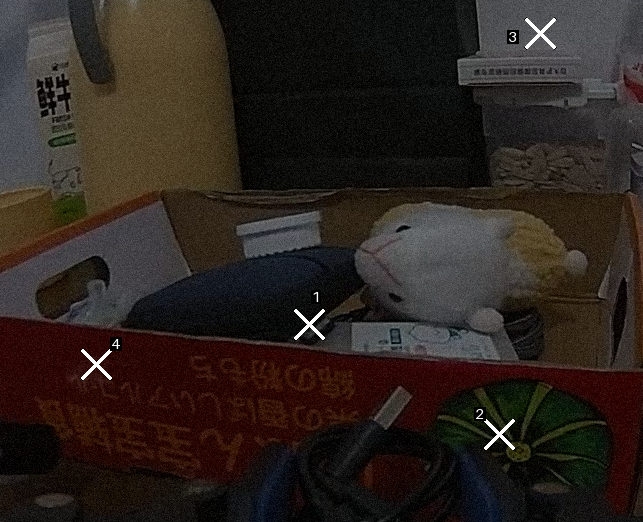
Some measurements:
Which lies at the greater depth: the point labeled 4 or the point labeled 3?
The point labeled 3
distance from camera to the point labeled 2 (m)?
0.188 m
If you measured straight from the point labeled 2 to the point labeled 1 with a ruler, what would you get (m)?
0.093 m
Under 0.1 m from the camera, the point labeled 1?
No
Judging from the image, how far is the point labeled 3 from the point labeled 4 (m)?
0.547 m
